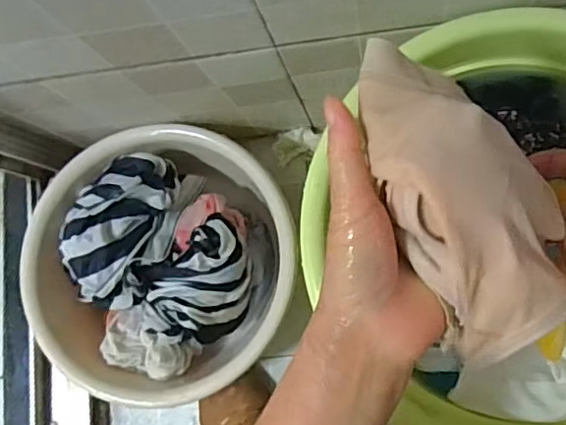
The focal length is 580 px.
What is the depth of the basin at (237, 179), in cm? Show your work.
Endpoints: (158, 124), (158, 408)
Physical size ≈ 34.4 cm
Size in pixels = 408 − 124 = 284 px
Distance from the camera = focal length × physical size / size in pixels = 580 × 34.4 / 284 = 70.3 cm
